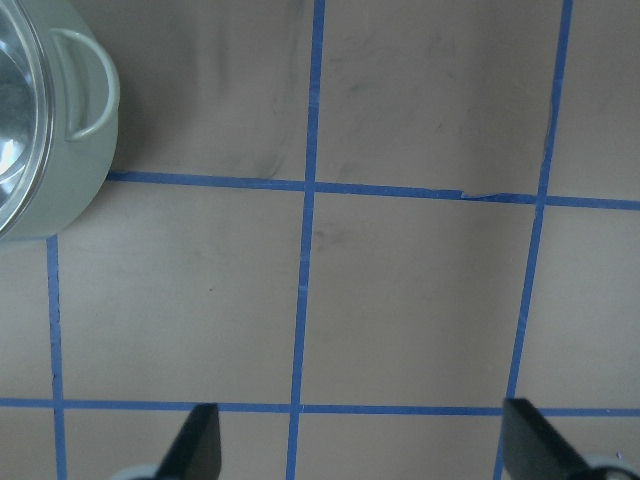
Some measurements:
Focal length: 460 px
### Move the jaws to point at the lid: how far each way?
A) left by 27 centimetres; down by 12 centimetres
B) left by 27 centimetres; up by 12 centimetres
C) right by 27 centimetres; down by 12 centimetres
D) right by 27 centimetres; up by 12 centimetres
B

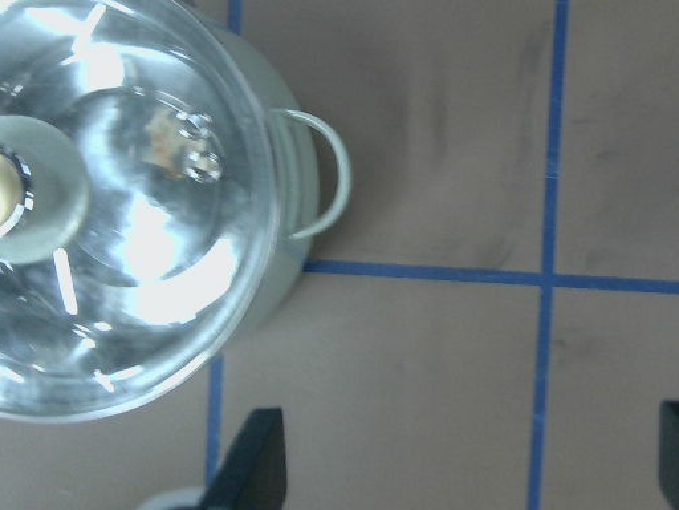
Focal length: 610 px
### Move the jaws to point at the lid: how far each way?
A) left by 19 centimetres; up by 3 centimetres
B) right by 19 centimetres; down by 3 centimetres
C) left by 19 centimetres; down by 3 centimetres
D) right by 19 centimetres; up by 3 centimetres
A

